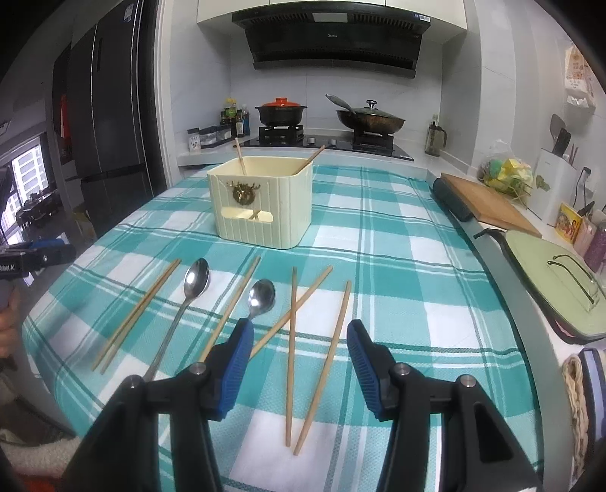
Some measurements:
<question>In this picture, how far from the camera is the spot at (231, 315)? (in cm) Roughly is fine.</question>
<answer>27 centimetres</answer>
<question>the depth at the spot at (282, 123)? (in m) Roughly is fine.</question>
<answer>0.93 metres</answer>
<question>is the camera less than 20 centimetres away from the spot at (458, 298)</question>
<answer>no</answer>
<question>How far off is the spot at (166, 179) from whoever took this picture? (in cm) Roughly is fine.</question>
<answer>85 centimetres</answer>
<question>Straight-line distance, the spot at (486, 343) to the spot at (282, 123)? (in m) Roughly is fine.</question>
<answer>1.08 metres</answer>
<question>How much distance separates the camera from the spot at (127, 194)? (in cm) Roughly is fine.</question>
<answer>94 centimetres</answer>
